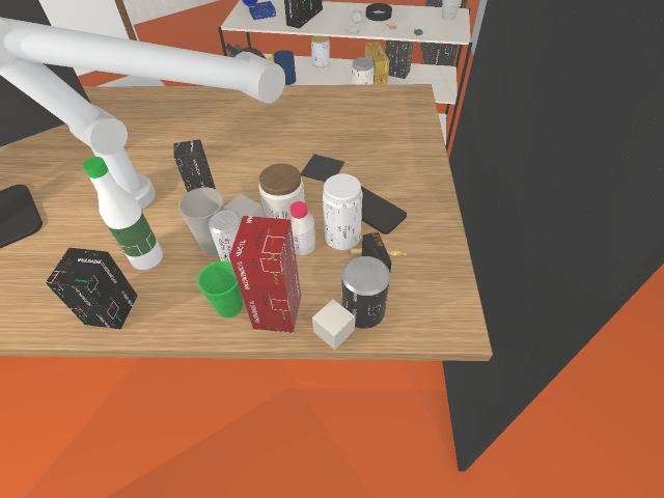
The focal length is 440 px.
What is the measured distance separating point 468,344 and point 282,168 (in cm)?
45.4

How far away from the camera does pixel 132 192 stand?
0.89 meters

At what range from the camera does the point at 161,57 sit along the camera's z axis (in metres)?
0.69

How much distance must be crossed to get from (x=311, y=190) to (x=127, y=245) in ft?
1.25

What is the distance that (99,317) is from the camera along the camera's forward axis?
713 millimetres

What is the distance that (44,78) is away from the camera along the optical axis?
2.184 ft

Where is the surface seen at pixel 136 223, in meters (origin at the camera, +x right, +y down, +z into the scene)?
(-0.331, -0.043, 0.736)

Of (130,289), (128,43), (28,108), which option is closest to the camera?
(128,43)

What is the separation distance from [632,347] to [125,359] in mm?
1775

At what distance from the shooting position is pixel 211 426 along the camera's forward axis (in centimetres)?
137.7

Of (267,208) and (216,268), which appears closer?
(216,268)

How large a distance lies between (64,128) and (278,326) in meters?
0.83

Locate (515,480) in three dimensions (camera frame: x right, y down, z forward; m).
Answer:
(0.532, 0.674, 1.264)

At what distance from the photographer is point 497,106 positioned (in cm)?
96.4

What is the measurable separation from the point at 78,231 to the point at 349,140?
0.62 meters

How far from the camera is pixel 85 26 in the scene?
64.11 inches

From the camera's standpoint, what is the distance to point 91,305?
68.1 centimetres

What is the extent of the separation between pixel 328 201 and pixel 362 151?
31.8 centimetres

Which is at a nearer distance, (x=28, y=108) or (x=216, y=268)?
(x=216, y=268)

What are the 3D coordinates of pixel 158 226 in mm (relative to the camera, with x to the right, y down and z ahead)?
(-353, -45, 883)

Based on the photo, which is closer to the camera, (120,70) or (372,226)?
(120,70)

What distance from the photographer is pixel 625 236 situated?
52.4cm

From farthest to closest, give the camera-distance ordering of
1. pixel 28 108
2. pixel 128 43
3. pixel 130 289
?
pixel 28 108, pixel 130 289, pixel 128 43
